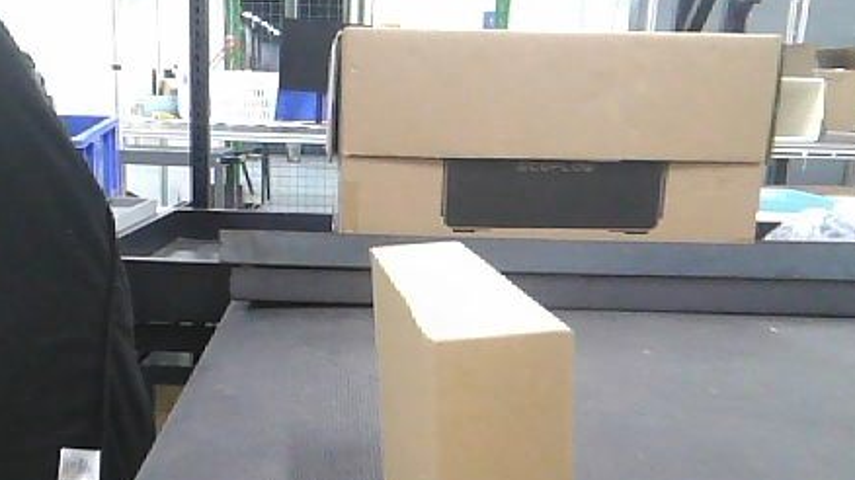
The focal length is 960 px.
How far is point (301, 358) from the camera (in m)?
0.873
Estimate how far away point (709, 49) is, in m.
1.007
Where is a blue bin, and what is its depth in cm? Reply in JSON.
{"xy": [100, 137], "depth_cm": 176.2}
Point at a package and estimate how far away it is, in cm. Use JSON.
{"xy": [496, 133], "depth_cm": 102.1}
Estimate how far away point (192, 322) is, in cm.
148.4
